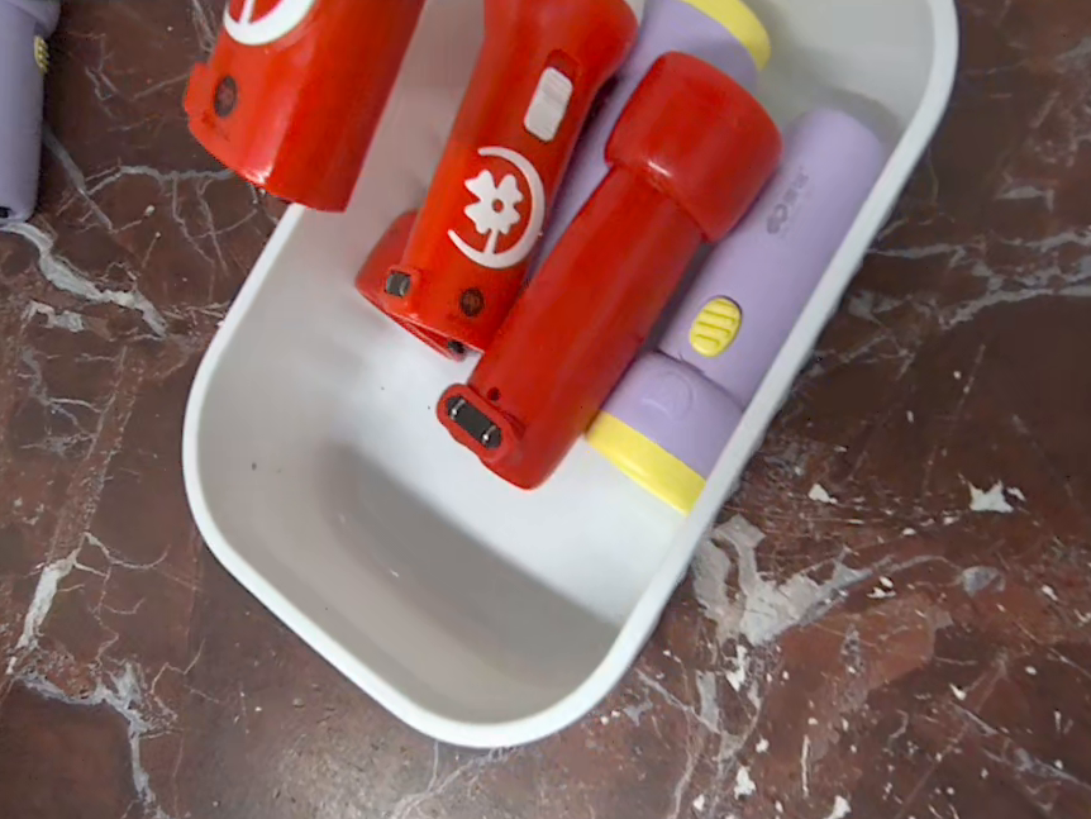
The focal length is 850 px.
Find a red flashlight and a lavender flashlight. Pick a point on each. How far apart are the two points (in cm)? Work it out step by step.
Red flashlight: pixel (692, 147), depth ≈ 23.6 cm
Lavender flashlight: pixel (668, 422), depth ≈ 24.6 cm
Offset across the image ≈ 7.1 cm
Depth offset = 24.6 - 23.6 = 1.0 cm
Straight-line distance = √(offset across the image² + depth offset²) = √(7.1² + 1.0²) = 7.2 cm
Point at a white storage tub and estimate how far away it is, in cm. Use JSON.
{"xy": [473, 595], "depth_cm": 29.9}
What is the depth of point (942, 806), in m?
0.25
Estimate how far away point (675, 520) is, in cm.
28.4
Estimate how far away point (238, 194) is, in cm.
36.5
